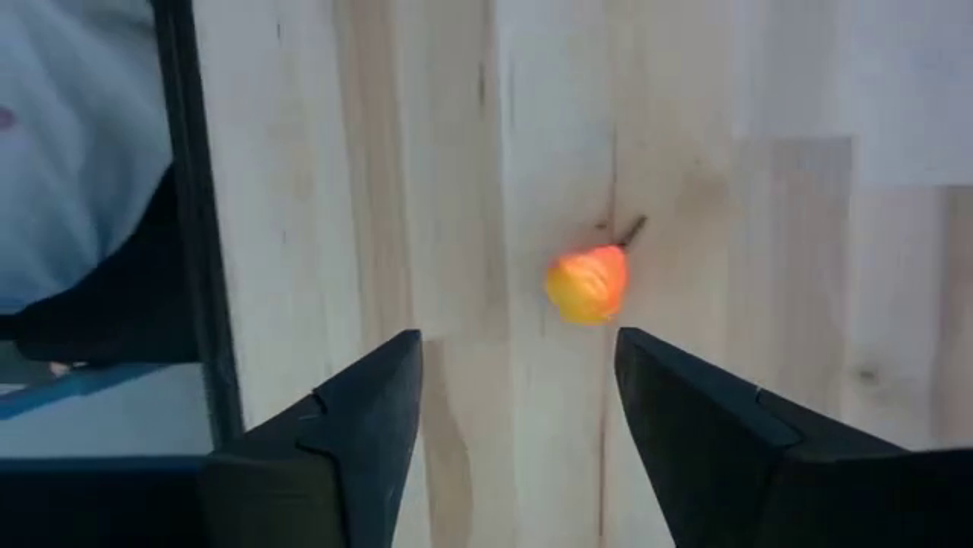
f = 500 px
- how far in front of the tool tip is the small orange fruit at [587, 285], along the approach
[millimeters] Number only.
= 74
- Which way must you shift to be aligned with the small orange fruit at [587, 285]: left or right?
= right
